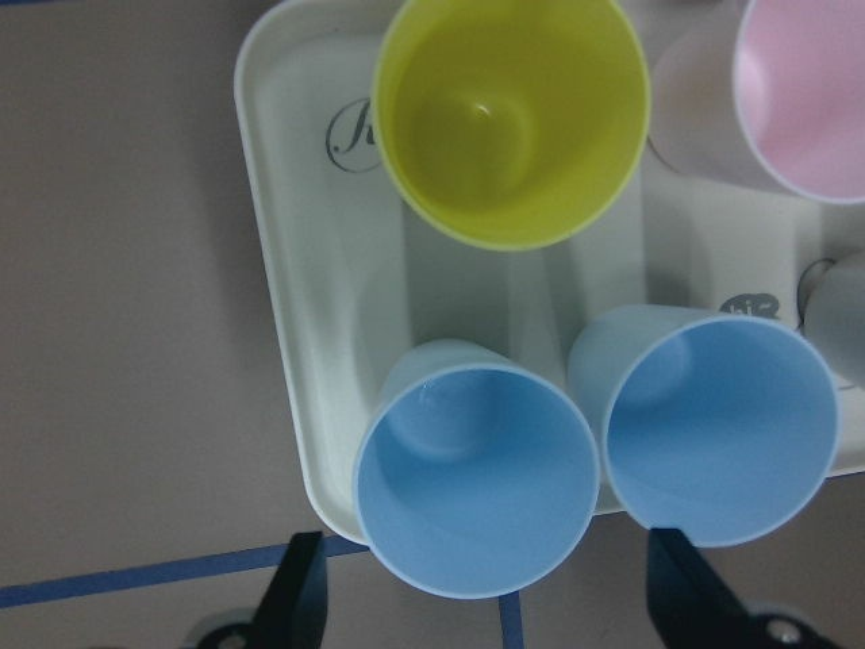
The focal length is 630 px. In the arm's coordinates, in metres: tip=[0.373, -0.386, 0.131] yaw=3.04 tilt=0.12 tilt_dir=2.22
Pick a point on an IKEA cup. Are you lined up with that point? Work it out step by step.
IKEA cup: at (476, 484)
Where the gripper would land: (442, 407)
Gap right in the picture: about 0.010 m
Gap up in the picture: about -0.023 m
Picture right, in the arm's axes = (cos(yaw), sin(yaw)) = (cos(3.04), sin(3.04)) = (-0.995, 0.101)
Picture up, in the arm's axes = (-sin(yaw), cos(yaw)) = (-0.101, -0.995)
Move = gap right * picture right + gap up * picture up = 0.010 * (-0.995, 0.101) + (-0.023) * (-0.101, -0.995) = (-0.008, 0.024) m
Goal = tip + move = (0.373, -0.386) + (-0.008, 0.024) = (0.365, -0.362) m
Length of the move = sqrt((-0.008)^2 + 0.024^2) = 0.025 m
Lined up (within 0.02 m)? 0.025 >= 0.02, so no
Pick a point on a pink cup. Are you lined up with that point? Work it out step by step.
Pink cup: at (803, 96)
Where the gripper would land: (442, 407)
Gap right in the picture: about 0.139 m
Gap up in the picture: about 0.128 m
Picture right, in the arm's axes = (cos(yaw), sin(yaw)) = (cos(3.04), sin(3.04)) = (-0.995, 0.101)
Picture up, in the arm's axes = (-sin(yaw), cos(yaw)) = (-0.101, -0.995)
Move = gap right * picture right + gap up * picture up = 0.139 * (-0.995, 0.101) + 0.128 * (-0.101, -0.995) = (-0.151, -0.113) m
Goal = tip + move = (0.373, -0.386) + (-0.151, -0.113) = (0.222, -0.499) m
Length of the move = sqrt((-0.151)^2 + (-0.113)^2) = 0.189 m
Lined up (within 0.02 m)? 0.189 >= 0.02, so no
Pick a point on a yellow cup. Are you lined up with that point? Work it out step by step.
Yellow cup: at (511, 115)
Where the gripper would land: (442, 407)
Gap right in the picture: about 0.027 m
Gap up in the picture: about 0.122 m
Picture right, in the arm's axes = (cos(yaw), sin(yaw)) = (cos(3.04), sin(3.04)) = (-0.995, 0.101)
Picture up, in the arm's axes = (-sin(yaw), cos(yaw)) = (-0.101, -0.995)
Move = gap right * picture right + gap up * picture up = 0.027 * (-0.995, 0.101) + 0.122 * (-0.101, -0.995) = (-0.039, -0.119) m
Goal = tip + move = (0.373, -0.386) + (-0.039, -0.119) = (0.334, -0.505) m
Length of the move = sqrt((-0.039)^2 + (-0.119)^2) = 0.125 m
Lined up (within 0.02 m)? 0.125 >= 0.02, so no
